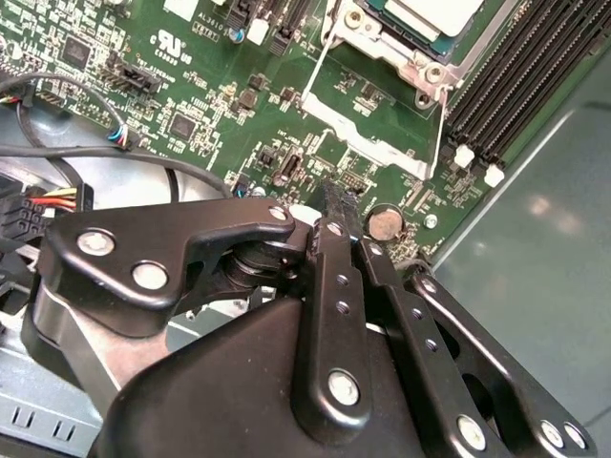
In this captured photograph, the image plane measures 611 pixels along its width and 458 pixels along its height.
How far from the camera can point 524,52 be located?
17.9 cm

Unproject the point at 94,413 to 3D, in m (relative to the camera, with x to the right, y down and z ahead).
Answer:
(-0.098, 0.087, 0.174)

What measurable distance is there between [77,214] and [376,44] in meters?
0.15

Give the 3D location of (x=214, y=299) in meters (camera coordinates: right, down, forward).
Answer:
(-0.025, 0.020, 0.105)

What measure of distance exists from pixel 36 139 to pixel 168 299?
17.9 centimetres

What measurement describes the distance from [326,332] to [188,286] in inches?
1.57

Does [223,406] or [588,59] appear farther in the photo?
[588,59]

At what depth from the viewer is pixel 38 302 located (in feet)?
0.23

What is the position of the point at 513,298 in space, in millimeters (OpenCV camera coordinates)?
(120, 41, 215)

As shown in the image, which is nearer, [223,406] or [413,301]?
[223,406]

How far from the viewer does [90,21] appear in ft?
0.57

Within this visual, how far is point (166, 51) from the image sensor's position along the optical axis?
0.18 meters

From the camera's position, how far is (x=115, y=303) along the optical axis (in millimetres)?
64

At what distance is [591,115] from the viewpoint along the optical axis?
6.86 inches

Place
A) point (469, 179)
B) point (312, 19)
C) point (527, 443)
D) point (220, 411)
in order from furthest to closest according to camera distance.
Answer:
point (469, 179), point (312, 19), point (527, 443), point (220, 411)

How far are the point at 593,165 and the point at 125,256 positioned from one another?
0.611 feet

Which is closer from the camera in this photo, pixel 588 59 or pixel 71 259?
pixel 71 259

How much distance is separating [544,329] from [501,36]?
166 millimetres

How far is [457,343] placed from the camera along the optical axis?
0.339 feet

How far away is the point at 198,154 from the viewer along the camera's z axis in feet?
0.67

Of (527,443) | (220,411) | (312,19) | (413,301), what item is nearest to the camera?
(220,411)

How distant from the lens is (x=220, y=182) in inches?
7.71

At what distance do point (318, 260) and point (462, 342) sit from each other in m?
0.05
